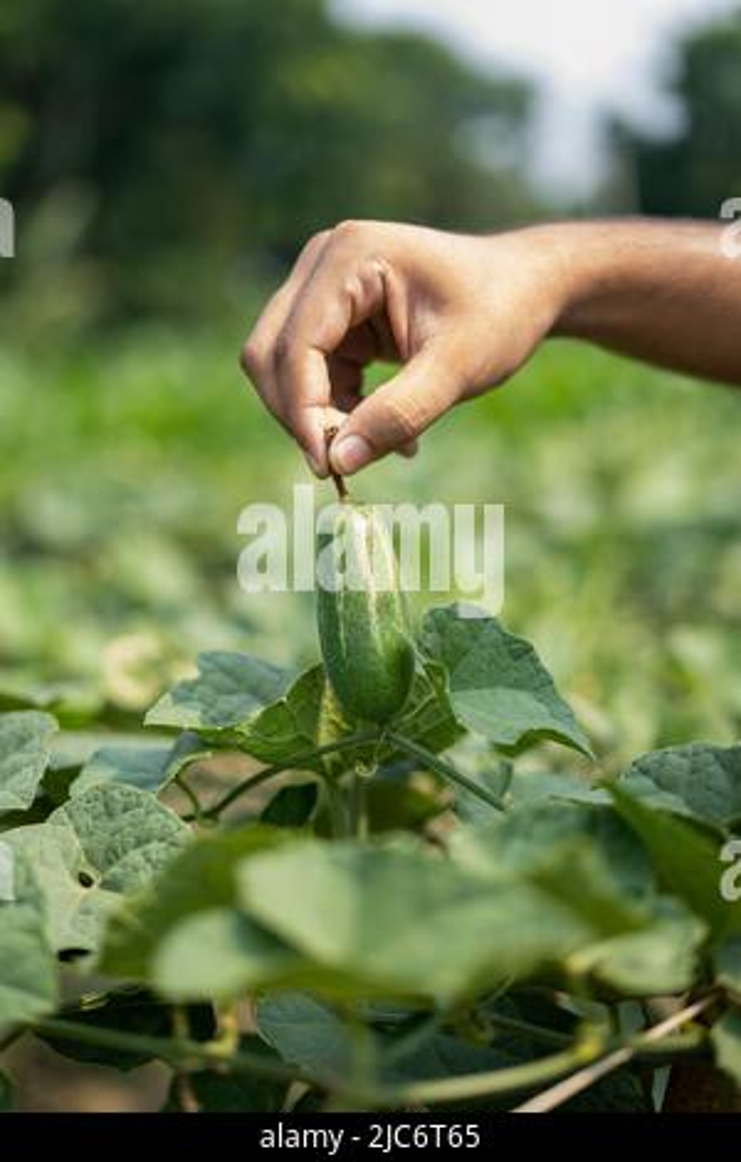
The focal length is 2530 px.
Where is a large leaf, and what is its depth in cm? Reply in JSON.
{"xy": [408, 916], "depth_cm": 73.6}
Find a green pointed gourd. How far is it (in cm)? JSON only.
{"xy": [364, 616], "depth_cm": 94.9}
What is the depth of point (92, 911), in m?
0.895
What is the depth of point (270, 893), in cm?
74.2
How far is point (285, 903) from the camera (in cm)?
74.1
